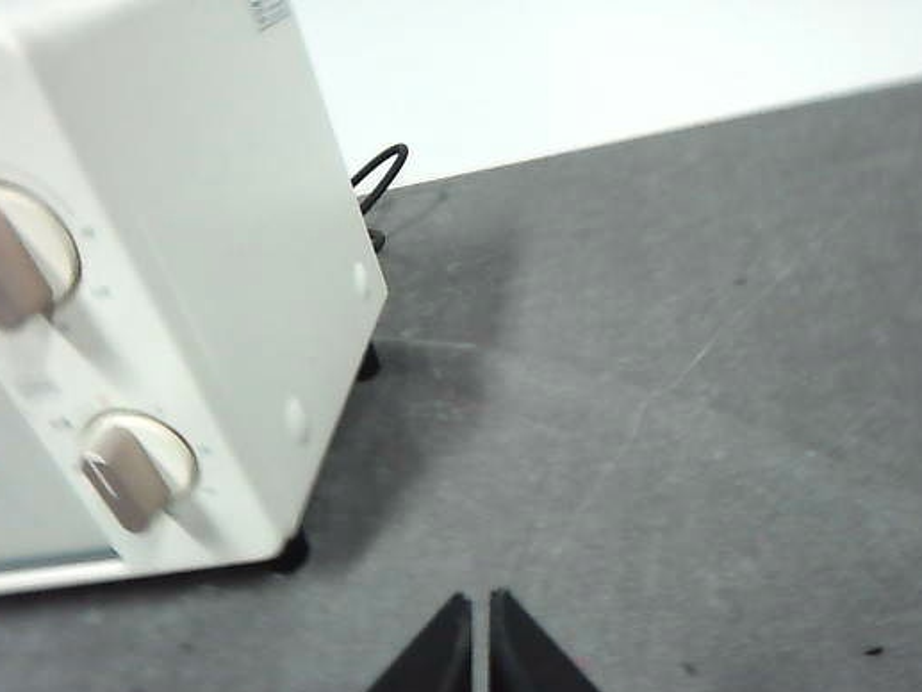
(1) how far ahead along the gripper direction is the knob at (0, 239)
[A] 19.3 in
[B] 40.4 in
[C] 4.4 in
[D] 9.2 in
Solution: C
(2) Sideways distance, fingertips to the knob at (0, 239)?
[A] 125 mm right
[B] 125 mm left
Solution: B
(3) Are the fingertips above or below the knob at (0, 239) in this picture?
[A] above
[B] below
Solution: B
